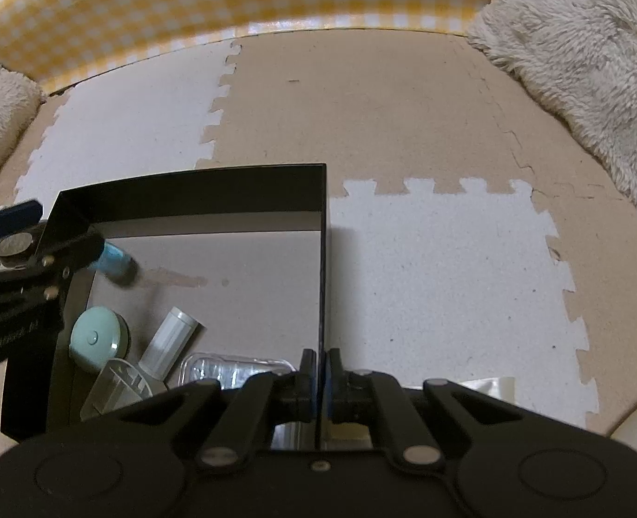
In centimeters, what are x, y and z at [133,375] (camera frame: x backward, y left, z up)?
(-18.8, 11.8, -7.3)

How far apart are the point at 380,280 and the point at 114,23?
486 millimetres

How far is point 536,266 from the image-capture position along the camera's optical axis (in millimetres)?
223

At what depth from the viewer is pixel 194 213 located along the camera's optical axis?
22.7 cm

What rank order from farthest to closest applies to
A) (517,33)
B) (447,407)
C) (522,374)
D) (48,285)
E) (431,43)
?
(431,43)
(517,33)
(522,374)
(48,285)
(447,407)

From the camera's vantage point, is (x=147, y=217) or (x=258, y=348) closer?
(x=258, y=348)

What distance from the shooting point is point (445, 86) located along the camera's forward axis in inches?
12.65

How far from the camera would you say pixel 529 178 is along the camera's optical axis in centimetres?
26.1

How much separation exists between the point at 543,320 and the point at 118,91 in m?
0.533

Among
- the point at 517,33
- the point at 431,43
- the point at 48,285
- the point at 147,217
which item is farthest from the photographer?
the point at 431,43

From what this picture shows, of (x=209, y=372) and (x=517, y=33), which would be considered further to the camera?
(x=517, y=33)

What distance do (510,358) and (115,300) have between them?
284mm

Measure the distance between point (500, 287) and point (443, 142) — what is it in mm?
139

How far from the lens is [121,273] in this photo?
0.234 metres

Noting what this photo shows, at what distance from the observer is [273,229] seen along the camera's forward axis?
9.48 inches

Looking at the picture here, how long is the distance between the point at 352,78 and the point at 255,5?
184mm

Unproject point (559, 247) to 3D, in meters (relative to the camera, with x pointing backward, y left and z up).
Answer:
(-0.229, -0.193, 0.011)

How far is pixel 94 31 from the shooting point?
33.8cm

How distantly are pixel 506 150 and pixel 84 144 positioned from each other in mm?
455

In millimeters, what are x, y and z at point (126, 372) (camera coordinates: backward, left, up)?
(-190, 124, -72)

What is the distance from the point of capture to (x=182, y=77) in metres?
0.362

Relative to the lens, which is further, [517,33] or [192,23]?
[192,23]

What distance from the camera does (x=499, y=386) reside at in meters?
0.184
